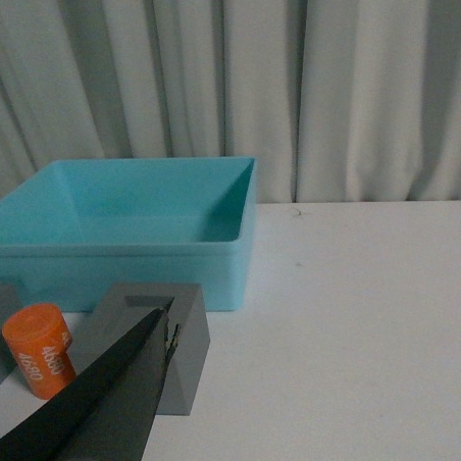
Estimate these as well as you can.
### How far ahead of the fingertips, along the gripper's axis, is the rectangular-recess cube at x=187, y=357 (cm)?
17

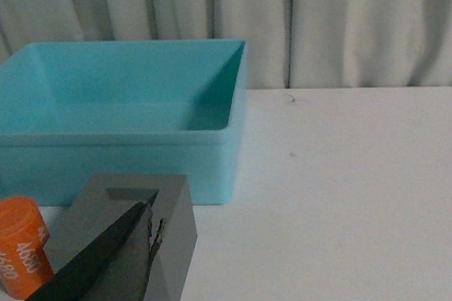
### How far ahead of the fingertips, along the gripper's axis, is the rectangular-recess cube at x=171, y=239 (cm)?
18

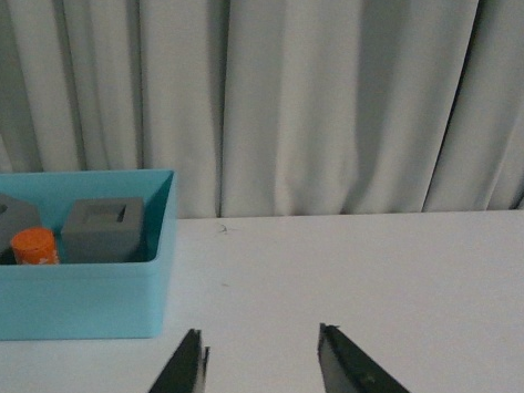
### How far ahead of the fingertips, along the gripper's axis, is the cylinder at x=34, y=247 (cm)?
34

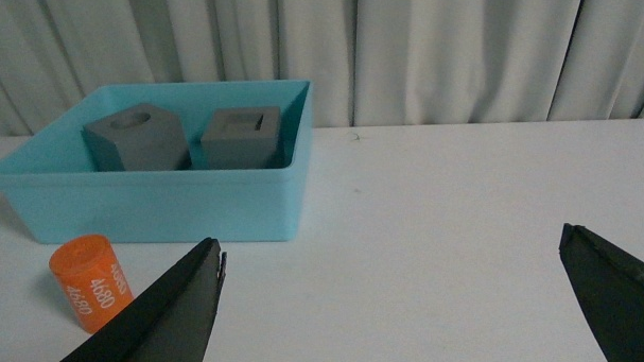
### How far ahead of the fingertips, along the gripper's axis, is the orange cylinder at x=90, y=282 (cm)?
17

